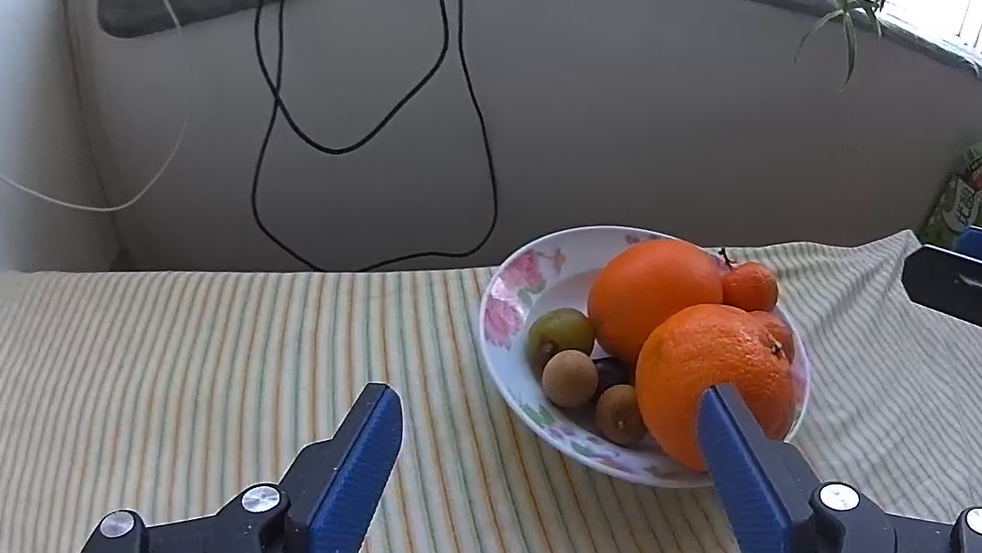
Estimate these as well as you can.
is the small brown fuzzy kiwi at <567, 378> too wide for a gripper opening of 2 inches? (yes/no) Answer: no
vertically in the picture, does the small brown fuzzy kiwi go down or up to reach the plate at <553, 273>? Answer: up
